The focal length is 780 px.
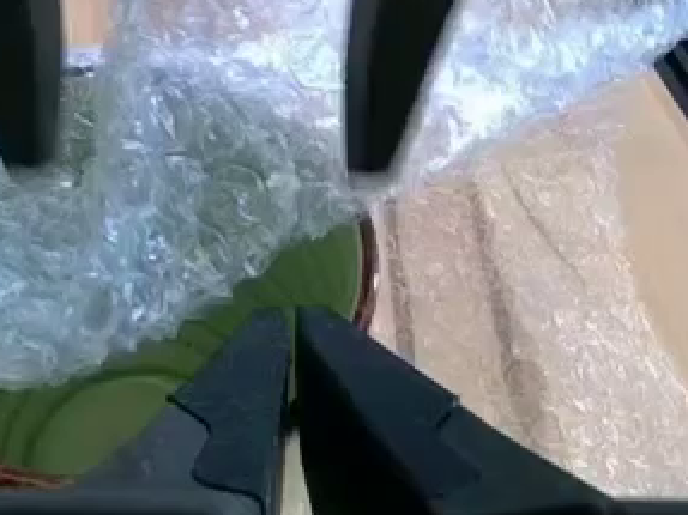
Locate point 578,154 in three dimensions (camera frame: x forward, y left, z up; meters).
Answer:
(0.317, -0.089, 0.041)

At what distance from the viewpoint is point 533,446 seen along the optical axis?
0.235 meters

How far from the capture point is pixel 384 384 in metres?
0.081

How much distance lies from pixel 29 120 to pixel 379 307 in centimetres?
17.3

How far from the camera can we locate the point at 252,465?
0.207ft

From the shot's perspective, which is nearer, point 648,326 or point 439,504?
point 439,504

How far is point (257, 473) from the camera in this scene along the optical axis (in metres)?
0.062

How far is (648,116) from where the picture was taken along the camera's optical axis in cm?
33.6

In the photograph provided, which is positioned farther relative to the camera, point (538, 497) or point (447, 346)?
point (447, 346)

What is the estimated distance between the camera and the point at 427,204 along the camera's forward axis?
0.288 metres

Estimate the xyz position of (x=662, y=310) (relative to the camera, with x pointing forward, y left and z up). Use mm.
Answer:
(274, -102, -17)

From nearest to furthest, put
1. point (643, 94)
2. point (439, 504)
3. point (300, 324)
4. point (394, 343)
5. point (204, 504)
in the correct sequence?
point (204, 504)
point (439, 504)
point (300, 324)
point (394, 343)
point (643, 94)

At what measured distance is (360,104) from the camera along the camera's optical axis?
101 millimetres

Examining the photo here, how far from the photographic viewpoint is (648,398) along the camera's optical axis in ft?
0.825

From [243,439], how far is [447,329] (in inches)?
7.61

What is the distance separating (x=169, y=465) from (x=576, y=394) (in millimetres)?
205

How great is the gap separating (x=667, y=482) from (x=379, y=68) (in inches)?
7.21
